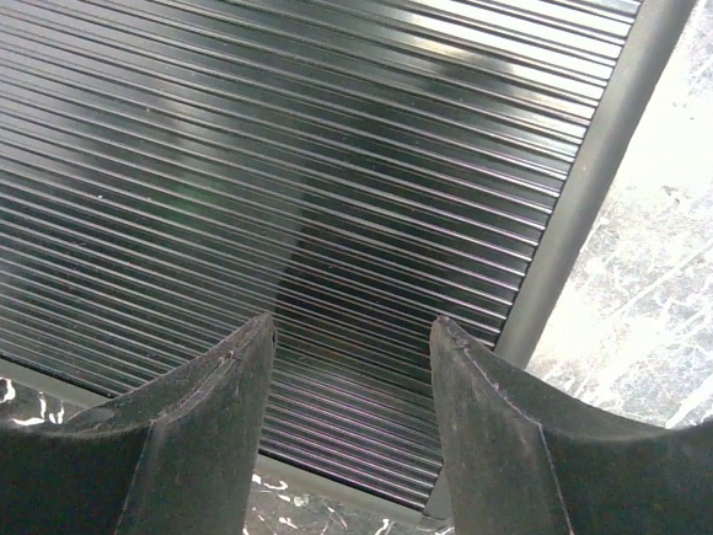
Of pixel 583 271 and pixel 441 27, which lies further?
pixel 583 271

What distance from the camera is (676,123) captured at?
6.94 inches

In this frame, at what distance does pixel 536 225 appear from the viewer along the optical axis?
0.14 m

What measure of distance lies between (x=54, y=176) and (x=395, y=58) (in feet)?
0.39

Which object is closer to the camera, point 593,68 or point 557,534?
point 557,534

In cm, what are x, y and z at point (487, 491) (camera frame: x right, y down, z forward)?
(2.3, 4.0, 8.6)

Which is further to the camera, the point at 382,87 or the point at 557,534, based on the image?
the point at 382,87

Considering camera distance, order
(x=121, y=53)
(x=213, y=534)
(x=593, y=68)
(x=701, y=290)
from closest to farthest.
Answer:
(x=213, y=534) → (x=593, y=68) → (x=121, y=53) → (x=701, y=290)

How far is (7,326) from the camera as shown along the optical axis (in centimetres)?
18.4

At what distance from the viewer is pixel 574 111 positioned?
0.12 m

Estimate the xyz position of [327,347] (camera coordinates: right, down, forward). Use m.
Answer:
(-0.010, 0.027, 0.161)

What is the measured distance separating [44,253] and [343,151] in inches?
4.53

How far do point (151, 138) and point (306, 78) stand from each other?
53mm

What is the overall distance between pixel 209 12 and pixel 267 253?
71mm

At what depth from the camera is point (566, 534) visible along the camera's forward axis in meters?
0.06

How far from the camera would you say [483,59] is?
0.12 metres

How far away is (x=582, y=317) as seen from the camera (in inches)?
8.14

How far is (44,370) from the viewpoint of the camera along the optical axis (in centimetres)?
18.8

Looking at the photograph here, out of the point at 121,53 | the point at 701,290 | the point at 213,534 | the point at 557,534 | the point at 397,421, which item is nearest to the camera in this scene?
the point at 557,534

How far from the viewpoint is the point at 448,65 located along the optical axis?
126 millimetres

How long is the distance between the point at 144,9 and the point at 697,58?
0.18 m

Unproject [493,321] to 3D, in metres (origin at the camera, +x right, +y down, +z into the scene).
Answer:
(0.042, 0.016, 0.147)

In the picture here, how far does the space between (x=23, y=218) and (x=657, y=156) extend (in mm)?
232
